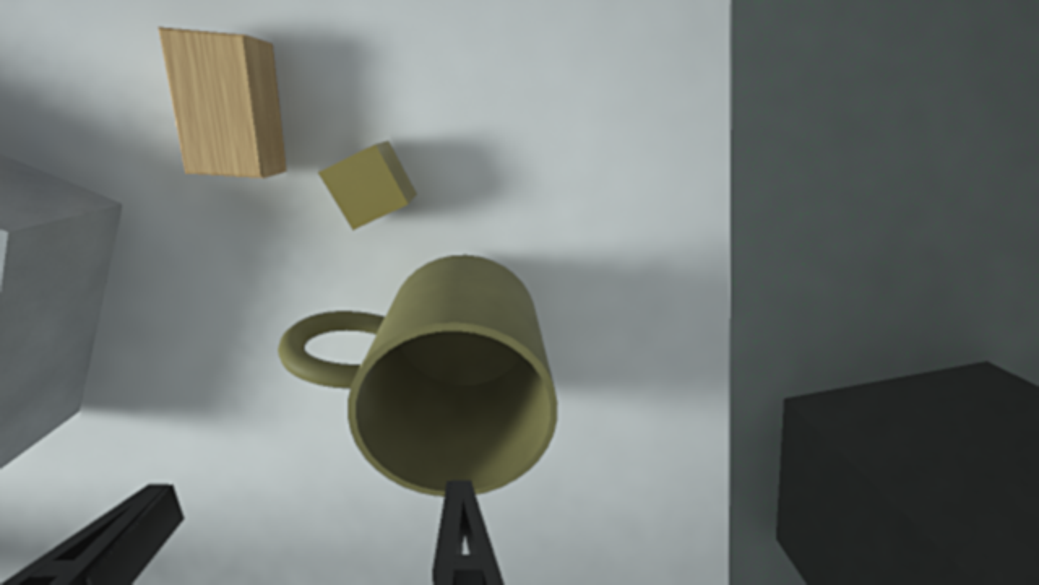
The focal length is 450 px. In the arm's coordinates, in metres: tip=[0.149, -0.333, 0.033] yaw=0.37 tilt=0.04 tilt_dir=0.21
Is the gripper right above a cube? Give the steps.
Cube: pixel (369, 184)
Going straight down, the gripper lands at: (403, 302)
Gap right in the image ≈ -0.005 m
Gap up in the image ≈ 0.063 m
Image right, in the arm's axes = (cos(yaw), sin(yaw)) = (cos(0.37), sin(0.37)) = (0.932, 0.362)
Image up, in the arm's axes = (-sin(yaw), cos(yaw)) = (-0.362, 0.932)
Move = gap right × image right + gap up × image up = -0.005 × (0.932, 0.362) + 0.063 × (-0.362, 0.932) = (-0.027, 0.057) m
Target = tip + move = (0.149, -0.333) + (-0.027, 0.057) = (0.122, -0.276) m
Distance to move = √((-0.027)² + 0.057²) = 0.063 m
Lined up (within 0.02 m)? 0.063 ≥ 0.02, so no
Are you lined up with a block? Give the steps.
Block: pixel (224, 103)
Going straight down, the gripper lands at: (403, 302)
Gap right in the image ≈ -0.059 m
Gap up in the image ≈ 0.095 m
Image right, in the arm's axes = (cos(yaw), sin(yaw)) = (cos(0.37), sin(0.37)) = (0.932, 0.362)
Image up, in the arm's axes = (-sin(yaw), cos(yaw)) = (-0.362, 0.932)
Move = gap right × image right + gap up × image up = -0.059 × (0.932, 0.362) + 0.095 × (-0.362, 0.932) = (-0.089, 0.067) m
Target = tip + move = (0.149, -0.333) + (-0.089, 0.067) = (0.060, -0.266) m
Distance to move = √((-0.089)² + 0.067²) = 0.111 m
Lined up (within 0.02 m)? 0.111 ≥ 0.02, so no
